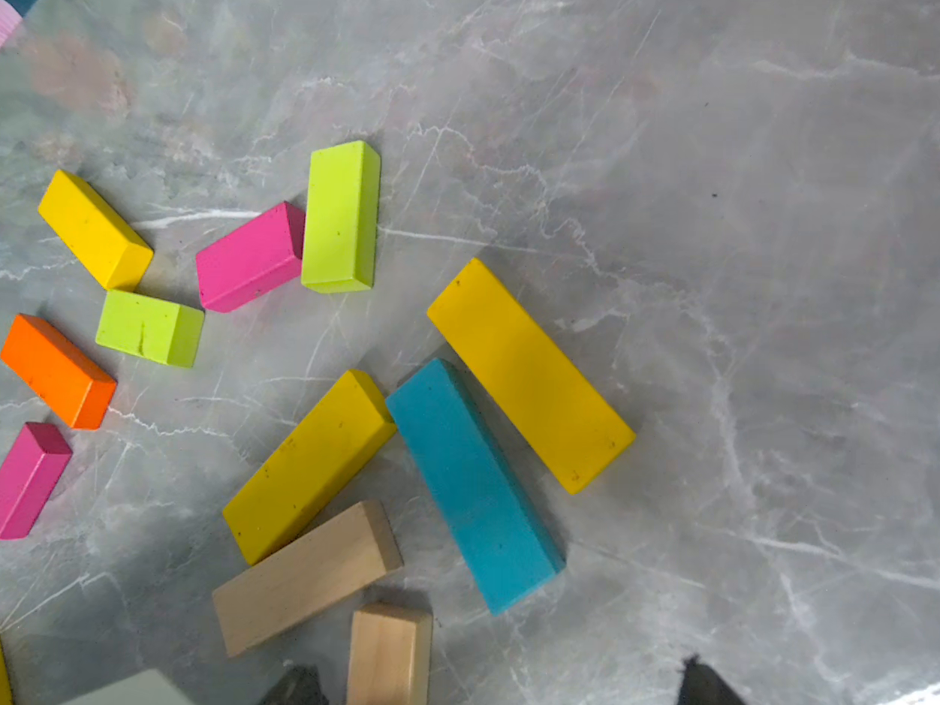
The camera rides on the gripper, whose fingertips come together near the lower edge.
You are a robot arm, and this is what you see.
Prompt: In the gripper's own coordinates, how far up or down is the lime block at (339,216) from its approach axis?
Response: 0.059 m up.

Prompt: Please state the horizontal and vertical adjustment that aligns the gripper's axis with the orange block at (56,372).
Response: 0.246 m left, 0.024 m down.

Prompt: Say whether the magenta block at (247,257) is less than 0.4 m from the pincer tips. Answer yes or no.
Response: Yes.

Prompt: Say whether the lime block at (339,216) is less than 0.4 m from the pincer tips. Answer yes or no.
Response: Yes.

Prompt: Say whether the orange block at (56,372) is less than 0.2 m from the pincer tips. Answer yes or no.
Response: No.

